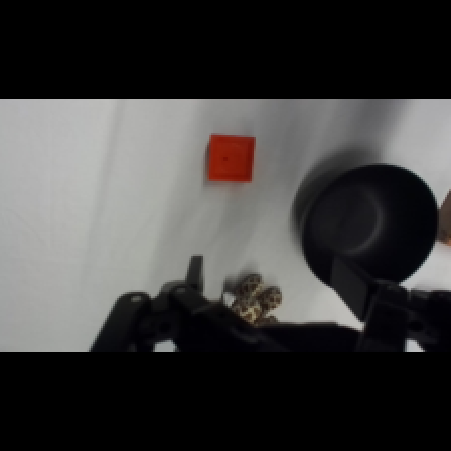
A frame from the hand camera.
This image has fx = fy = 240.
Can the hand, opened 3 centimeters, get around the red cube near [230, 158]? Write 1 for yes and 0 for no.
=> 0
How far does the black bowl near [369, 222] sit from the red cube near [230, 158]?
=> 23.7 centimeters
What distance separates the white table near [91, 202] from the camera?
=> 36.7 centimeters
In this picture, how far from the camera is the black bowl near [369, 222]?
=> 37.1 centimeters
